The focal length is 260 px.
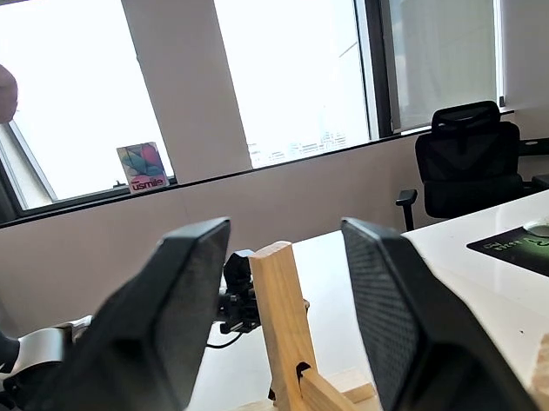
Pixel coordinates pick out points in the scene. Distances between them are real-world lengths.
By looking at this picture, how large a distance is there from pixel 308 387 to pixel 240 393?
0.239 meters

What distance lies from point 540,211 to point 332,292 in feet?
2.258

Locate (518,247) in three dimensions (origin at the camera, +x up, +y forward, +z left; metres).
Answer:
(-0.096, 0.587, -0.558)

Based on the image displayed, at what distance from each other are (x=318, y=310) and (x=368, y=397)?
199mm

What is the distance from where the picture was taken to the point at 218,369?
16.42 inches

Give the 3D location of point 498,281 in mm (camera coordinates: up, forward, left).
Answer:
(-145, 489, -426)

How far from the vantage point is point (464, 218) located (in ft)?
2.668

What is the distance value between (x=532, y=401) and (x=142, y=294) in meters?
0.078

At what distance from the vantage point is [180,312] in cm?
6.5

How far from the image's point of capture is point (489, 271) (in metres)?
0.523

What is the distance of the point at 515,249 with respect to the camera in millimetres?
581

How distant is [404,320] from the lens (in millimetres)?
59

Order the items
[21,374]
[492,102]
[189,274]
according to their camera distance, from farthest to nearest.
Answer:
[492,102] > [21,374] > [189,274]

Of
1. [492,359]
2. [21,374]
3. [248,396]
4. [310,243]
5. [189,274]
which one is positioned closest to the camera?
[492,359]

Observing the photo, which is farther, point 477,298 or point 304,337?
point 477,298

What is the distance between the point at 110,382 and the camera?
0.165ft

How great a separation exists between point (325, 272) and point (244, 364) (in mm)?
309

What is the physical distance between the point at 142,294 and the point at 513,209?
1054 millimetres

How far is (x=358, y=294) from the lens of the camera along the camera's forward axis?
0.088 m

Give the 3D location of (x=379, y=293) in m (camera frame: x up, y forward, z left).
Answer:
(-0.024, 0.071, -0.029)

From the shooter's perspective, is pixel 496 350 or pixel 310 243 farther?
pixel 310 243

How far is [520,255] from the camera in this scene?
1.820 ft

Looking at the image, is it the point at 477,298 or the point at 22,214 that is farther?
the point at 22,214
